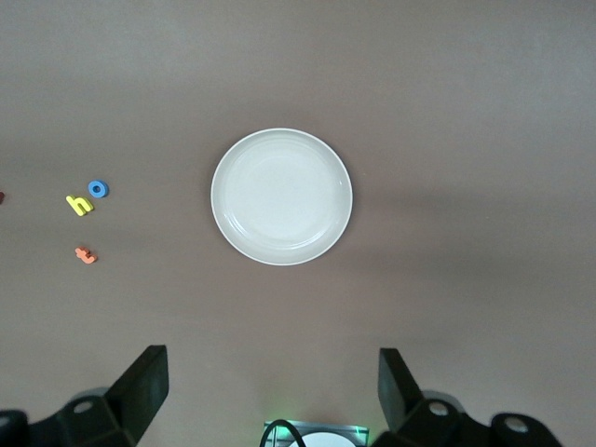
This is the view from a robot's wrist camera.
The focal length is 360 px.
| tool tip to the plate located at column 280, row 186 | 376 millimetres |
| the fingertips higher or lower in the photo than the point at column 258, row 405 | higher |
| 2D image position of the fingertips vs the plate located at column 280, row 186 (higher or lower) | lower |
